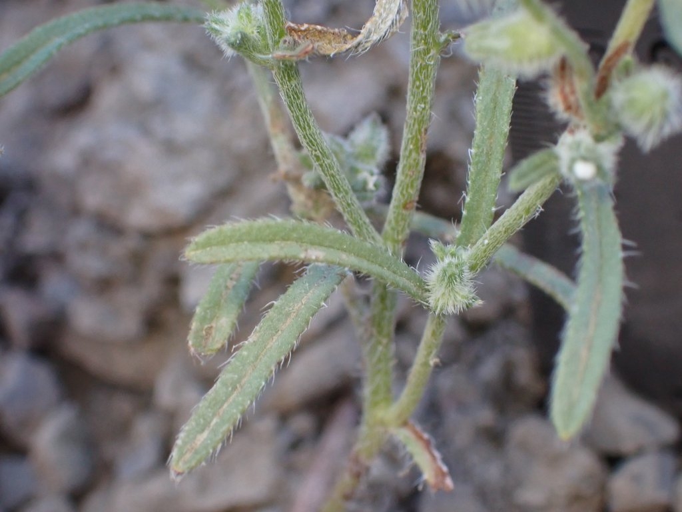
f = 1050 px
**What's the depth of the unopened bud at (x=513, y=44) in this frame in metres? Roughly is fine. Answer in JSON.**
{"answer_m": 0.06}

**For this image, determine the depth of the surface at (x=513, y=219). Measure in metres. Roughly is fine. Answer in JSON.**
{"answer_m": 0.07}

**I want the one farther from the camera, the narrow green leaf at (x=589, y=313) or the flower bud cluster at (x=356, y=158). Answer in JSON.**
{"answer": "flower bud cluster"}

**How far from the camera would you say the surface at (x=104, y=186) is in metres? Roughly is fine. Answer in JSON.**
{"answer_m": 0.13}

**How far is the surface at (x=215, y=93) from where the picture was taken in metres? Roughly is fine. Answer in JSON.**
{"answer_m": 0.13}

